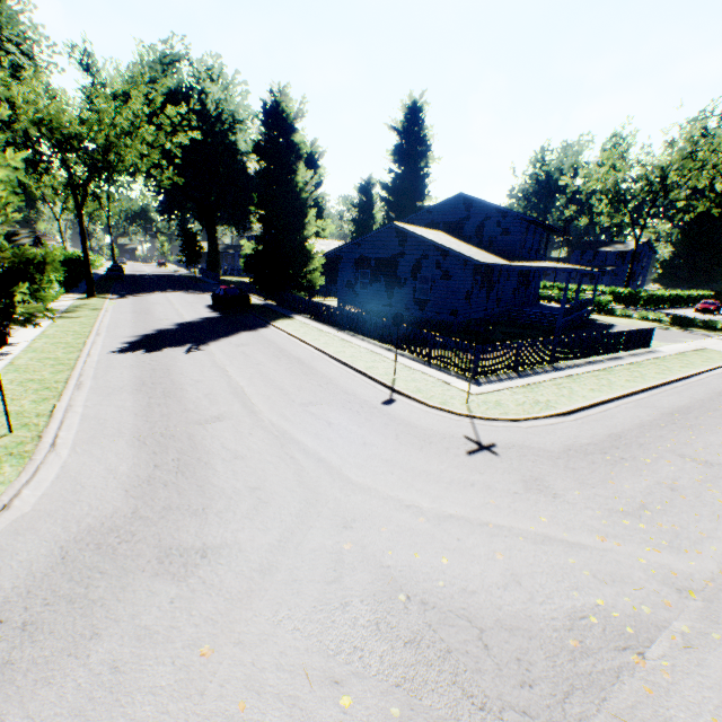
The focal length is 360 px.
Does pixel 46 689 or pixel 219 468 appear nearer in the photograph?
pixel 46 689

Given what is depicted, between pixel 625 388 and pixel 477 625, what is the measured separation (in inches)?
487

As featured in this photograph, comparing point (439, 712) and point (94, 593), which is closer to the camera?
point (439, 712)

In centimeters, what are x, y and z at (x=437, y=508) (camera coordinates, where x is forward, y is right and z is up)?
(623, 132, -254)

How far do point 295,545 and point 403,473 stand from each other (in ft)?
8.87

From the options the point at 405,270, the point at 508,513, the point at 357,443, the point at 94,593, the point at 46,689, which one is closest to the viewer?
the point at 46,689

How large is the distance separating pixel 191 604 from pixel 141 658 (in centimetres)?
66

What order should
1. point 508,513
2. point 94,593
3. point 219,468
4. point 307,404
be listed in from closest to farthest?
point 94,593 < point 508,513 < point 219,468 < point 307,404

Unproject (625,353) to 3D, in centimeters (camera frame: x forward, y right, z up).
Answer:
(1920, 1407, 39)

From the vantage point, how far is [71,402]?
975cm

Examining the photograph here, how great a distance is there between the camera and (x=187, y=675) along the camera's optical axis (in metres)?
3.57

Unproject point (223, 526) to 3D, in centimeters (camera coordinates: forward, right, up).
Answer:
(555, -211, -254)

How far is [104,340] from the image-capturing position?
16453mm

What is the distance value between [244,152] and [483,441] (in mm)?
58901

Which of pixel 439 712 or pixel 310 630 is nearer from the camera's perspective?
pixel 439 712

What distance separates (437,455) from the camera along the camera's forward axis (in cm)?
798

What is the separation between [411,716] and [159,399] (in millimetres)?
9440

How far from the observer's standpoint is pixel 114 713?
3244mm

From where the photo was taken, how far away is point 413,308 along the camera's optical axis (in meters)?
24.6

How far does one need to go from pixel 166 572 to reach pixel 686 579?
7.10 meters

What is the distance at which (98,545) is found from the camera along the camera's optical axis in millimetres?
5062

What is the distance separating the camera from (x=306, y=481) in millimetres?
6793

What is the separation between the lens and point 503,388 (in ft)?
40.8
